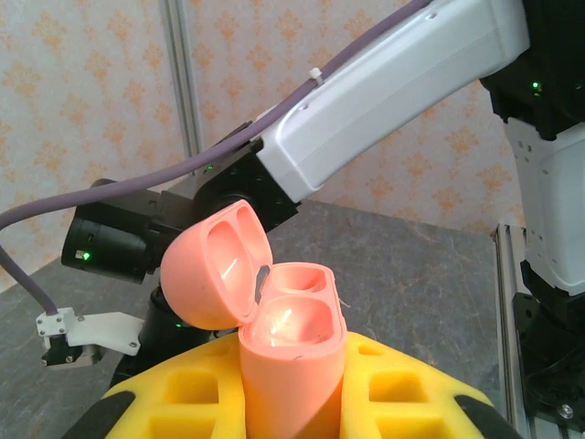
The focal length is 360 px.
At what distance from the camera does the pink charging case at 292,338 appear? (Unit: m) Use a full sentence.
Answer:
The pink charging case at 292,338 is at a depth of 0.073 m.
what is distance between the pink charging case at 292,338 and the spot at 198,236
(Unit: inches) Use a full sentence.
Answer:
distance from the pink charging case at 292,338 to the spot at 198,236 is roughly 1.2 in
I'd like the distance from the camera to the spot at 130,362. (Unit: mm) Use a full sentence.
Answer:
The depth of the spot at 130,362 is 275 mm.
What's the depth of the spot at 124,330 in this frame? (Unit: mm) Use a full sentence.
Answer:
The spot at 124,330 sits 295 mm from the camera.
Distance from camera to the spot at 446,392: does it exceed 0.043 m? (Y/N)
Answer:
Y
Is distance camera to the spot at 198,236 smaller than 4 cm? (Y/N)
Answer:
N
